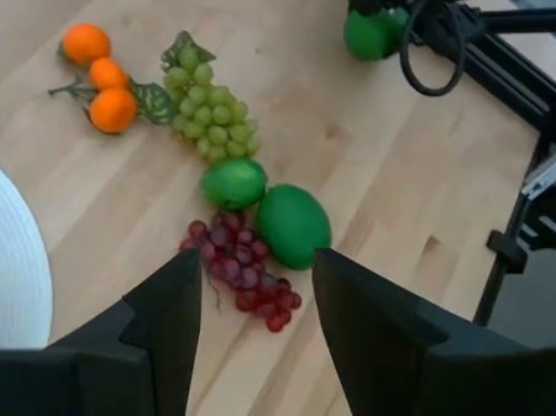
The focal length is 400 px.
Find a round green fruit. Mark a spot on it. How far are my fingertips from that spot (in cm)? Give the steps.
Where the fingertips would meet: at (256, 267), depth ~ 11.0 cm
Round green fruit: at (292, 219), depth ~ 36.7 cm
Ahead = object depth - fingertip depth = 36.7 - 11.0 = 25.7 cm
Right of the fingertips ~ 5.7 cm
Down from the fingertips ~ 0.1 cm
Straight-line distance = sqrt(ahead**2 + right**2 + down**2) = sqrt(25.7**2 + 5.7**2 + 0.1**2) = 26.3 cm
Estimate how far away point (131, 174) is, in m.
0.396
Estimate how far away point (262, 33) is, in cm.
48.1
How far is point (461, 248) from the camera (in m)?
0.476
